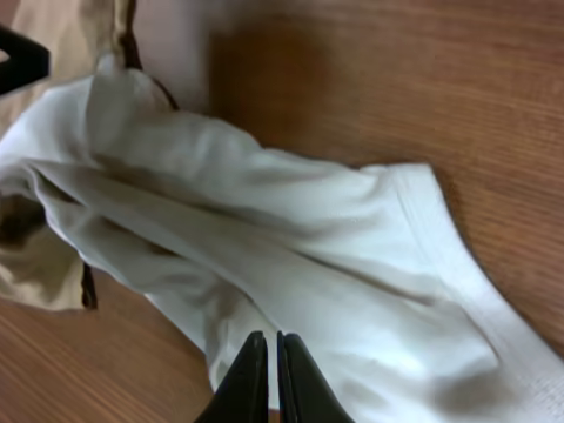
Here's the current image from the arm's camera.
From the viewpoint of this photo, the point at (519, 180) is 5.5 inches away.
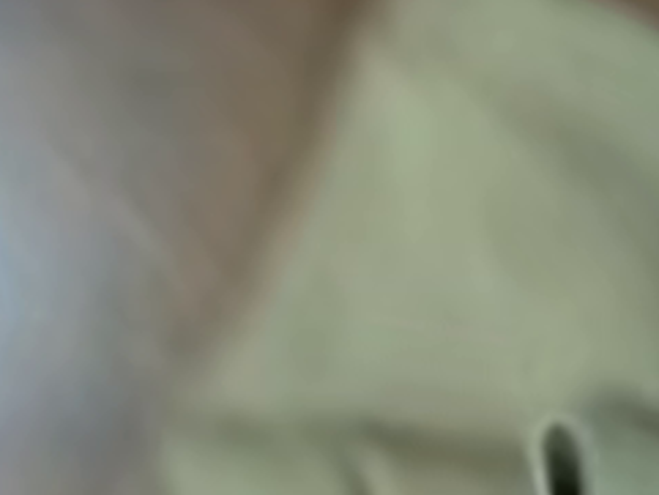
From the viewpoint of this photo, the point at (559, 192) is 4.8 inches away.
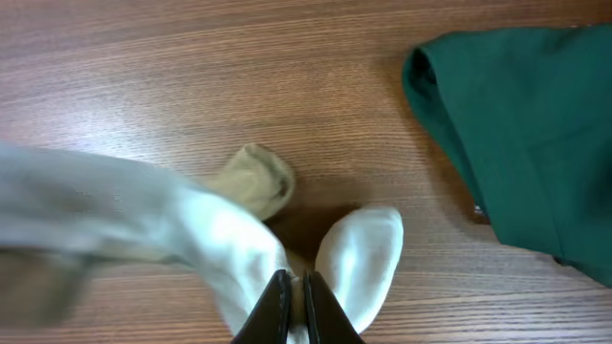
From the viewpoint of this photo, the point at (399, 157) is 11.1 inches away.
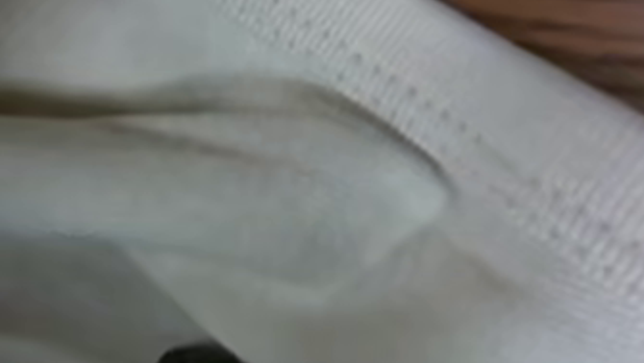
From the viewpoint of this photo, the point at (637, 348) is 3.2 inches away.
